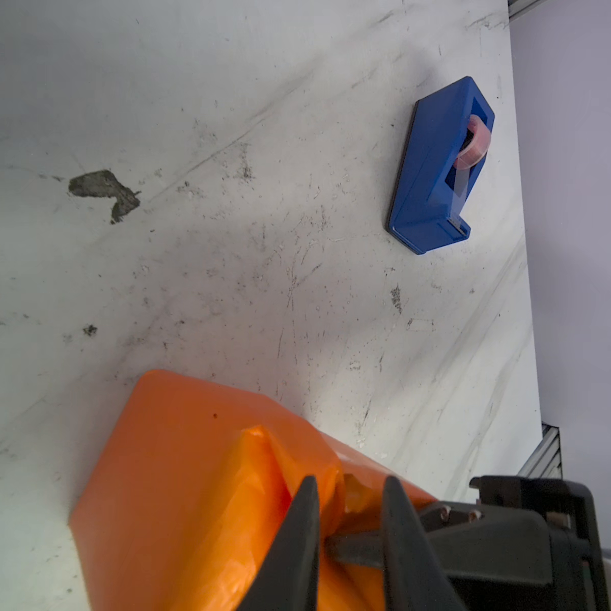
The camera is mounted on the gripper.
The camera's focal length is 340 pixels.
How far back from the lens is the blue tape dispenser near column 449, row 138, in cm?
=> approx. 32.9 cm
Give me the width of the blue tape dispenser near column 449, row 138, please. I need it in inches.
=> approx. 3.1 in
